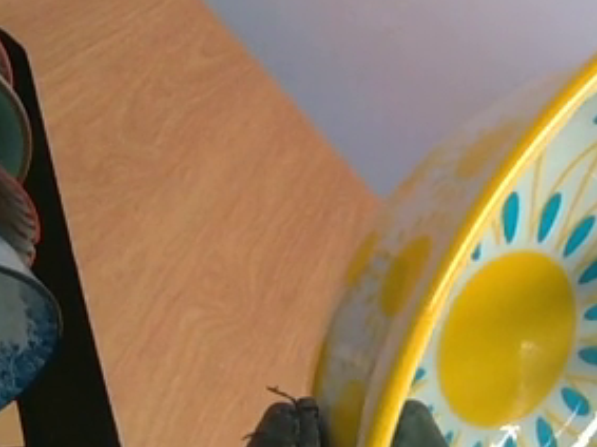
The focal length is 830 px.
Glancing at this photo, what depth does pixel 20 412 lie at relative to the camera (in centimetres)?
33.5

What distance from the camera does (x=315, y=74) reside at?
2.441 feet

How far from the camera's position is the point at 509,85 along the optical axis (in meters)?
0.70

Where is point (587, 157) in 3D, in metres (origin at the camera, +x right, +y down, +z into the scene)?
(0.047, -0.011, 0.132)

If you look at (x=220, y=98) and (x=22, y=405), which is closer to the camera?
(x=22, y=405)

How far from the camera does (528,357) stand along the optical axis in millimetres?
148

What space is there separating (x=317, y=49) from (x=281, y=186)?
172mm

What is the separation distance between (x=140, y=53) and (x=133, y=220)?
0.492 ft

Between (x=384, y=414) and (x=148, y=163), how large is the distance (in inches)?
18.00

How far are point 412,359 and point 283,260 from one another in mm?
497

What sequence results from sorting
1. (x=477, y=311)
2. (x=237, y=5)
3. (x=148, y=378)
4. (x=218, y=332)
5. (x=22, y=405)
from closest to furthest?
(x=477, y=311) < (x=22, y=405) < (x=148, y=378) < (x=218, y=332) < (x=237, y=5)

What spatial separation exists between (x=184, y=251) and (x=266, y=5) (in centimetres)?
31.0

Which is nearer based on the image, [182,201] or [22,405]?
[22,405]

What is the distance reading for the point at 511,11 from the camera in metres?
0.67

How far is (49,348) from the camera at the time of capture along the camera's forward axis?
11.21 inches

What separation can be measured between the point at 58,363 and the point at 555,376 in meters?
0.22

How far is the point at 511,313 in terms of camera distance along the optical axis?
0.469ft

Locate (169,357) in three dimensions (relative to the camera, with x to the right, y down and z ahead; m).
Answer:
(-0.068, 0.070, 0.448)

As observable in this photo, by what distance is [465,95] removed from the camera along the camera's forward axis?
72.0 cm

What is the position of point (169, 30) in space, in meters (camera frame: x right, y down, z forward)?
(-0.097, -0.147, 0.622)

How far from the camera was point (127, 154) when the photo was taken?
0.51 m

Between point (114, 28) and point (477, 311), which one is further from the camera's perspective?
point (114, 28)

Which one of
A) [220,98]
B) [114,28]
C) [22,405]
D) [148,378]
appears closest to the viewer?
[22,405]
